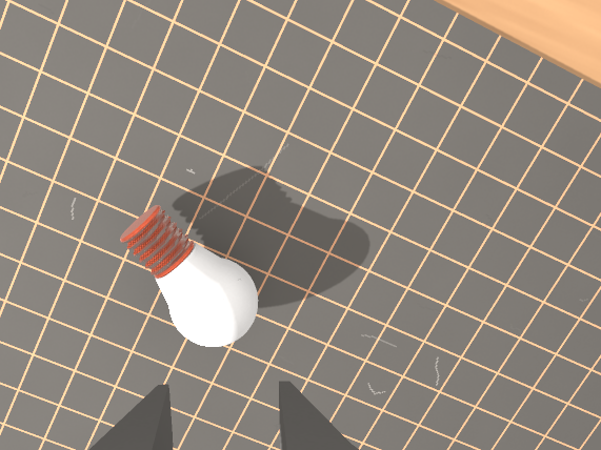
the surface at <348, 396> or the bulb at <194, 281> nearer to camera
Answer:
The bulb at <194, 281>.
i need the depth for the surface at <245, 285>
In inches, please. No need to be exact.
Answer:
Approximately 8 inches.
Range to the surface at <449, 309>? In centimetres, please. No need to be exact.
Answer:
Approximately 24 centimetres.
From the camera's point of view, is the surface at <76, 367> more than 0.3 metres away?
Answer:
No.
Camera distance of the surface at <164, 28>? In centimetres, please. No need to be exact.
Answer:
Approximately 20 centimetres.
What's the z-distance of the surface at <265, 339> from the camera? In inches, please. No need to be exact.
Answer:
Approximately 9 inches.
